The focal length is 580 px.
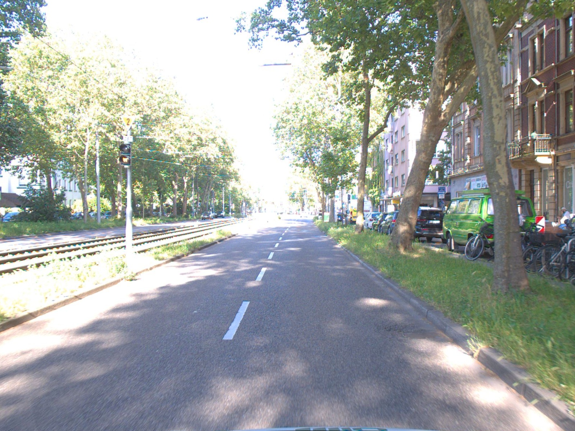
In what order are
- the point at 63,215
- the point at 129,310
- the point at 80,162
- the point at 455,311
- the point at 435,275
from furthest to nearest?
the point at 80,162 > the point at 63,215 > the point at 435,275 > the point at 129,310 > the point at 455,311

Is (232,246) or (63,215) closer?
(232,246)

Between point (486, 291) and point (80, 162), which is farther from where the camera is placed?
point (80, 162)

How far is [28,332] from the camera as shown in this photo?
7278 millimetres

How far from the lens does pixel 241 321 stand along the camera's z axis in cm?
808

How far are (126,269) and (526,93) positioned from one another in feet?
90.3

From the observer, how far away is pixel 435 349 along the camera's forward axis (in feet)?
21.7

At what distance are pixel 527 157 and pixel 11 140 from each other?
109 feet

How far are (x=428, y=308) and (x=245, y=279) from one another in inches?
205

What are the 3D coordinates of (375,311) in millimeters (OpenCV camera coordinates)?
(1386, 1443, 9119)

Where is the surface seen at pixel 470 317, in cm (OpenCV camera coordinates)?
(236, 125, 739)

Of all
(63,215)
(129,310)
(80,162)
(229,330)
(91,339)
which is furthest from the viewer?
(80,162)

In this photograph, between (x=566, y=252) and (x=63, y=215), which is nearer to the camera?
(x=566, y=252)

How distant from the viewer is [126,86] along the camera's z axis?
54.8 m

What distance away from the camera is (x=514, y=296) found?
27.2 feet

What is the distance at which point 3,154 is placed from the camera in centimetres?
3959

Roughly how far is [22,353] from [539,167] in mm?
30389

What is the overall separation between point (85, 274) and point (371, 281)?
5.92 metres

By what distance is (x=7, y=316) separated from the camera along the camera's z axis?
7.68 metres

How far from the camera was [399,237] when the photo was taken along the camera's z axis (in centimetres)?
1883

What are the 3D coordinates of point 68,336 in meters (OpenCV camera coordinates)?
(-2.64, 1.39, 7.15)

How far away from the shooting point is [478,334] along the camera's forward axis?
6438 millimetres

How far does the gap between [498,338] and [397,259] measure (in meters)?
8.81
